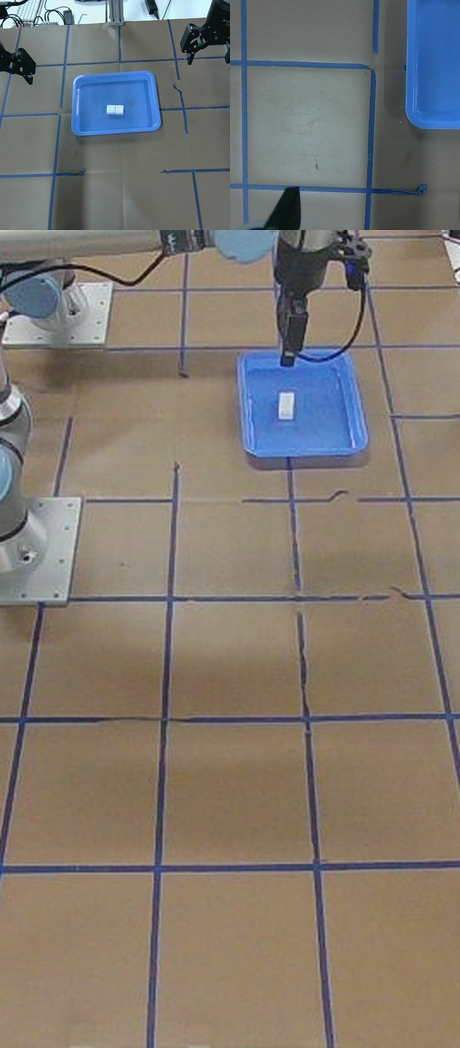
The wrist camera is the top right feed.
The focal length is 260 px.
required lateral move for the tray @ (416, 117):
Right
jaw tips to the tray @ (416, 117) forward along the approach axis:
304 millimeters
